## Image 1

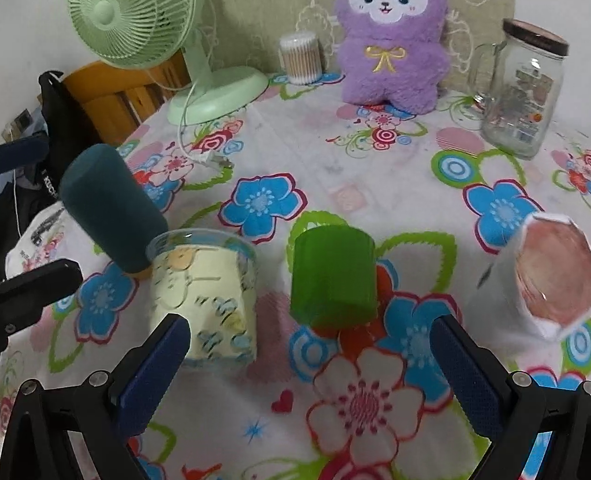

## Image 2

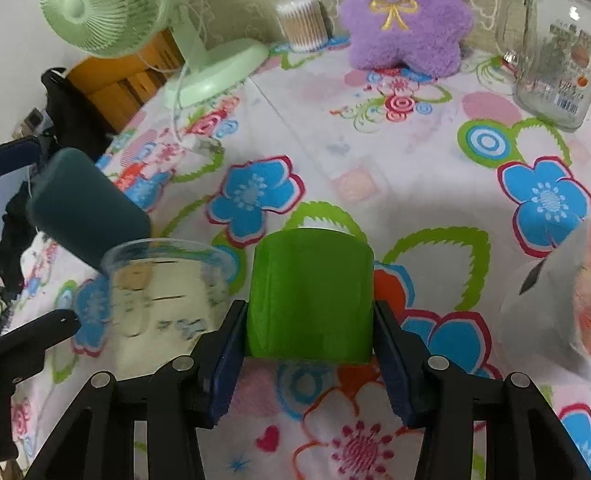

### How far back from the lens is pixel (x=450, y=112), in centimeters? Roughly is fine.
20 centimetres.

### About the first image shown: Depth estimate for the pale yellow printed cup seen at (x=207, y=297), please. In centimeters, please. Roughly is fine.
14 centimetres.

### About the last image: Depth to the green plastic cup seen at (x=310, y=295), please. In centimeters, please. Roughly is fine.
10 centimetres.

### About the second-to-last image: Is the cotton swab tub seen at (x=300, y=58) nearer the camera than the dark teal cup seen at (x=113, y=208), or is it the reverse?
The dark teal cup.

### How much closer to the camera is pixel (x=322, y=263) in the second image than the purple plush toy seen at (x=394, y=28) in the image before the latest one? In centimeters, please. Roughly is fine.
13 centimetres.

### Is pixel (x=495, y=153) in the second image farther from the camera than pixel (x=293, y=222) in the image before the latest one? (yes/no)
No.

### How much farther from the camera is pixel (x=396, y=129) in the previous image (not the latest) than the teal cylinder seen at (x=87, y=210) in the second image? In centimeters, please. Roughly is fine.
14 centimetres.

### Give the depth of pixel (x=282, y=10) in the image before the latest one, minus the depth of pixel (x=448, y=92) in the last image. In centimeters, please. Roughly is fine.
13 centimetres.

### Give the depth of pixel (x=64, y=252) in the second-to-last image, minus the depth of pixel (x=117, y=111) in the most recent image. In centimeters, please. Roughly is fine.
-42 centimetres.

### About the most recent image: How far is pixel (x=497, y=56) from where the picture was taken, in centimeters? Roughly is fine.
23 centimetres.

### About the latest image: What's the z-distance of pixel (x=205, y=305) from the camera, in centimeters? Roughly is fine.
12 centimetres.

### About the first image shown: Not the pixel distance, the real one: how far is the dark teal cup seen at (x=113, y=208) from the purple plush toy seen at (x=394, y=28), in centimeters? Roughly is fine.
31 centimetres.

